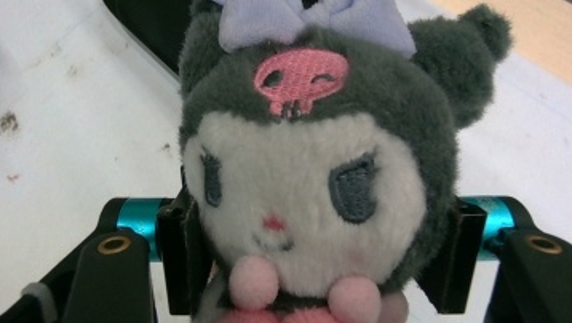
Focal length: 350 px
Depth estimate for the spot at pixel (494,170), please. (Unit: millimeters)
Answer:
about 250 mm
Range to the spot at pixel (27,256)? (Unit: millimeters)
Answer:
about 256 mm
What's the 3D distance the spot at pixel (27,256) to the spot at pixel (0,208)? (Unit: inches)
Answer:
about 2 in
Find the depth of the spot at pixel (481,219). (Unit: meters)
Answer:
about 0.08 m
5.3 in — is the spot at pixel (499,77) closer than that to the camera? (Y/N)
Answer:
N
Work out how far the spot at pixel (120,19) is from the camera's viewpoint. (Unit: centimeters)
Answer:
about 31 cm
